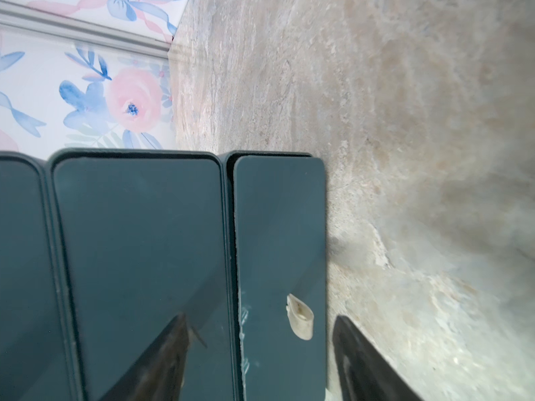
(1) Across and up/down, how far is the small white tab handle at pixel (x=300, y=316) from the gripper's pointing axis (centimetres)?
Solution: Move 2.1 centimetres to the right and 3.4 centimetres down.
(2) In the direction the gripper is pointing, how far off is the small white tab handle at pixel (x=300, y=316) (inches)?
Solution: 1.3 inches ahead.
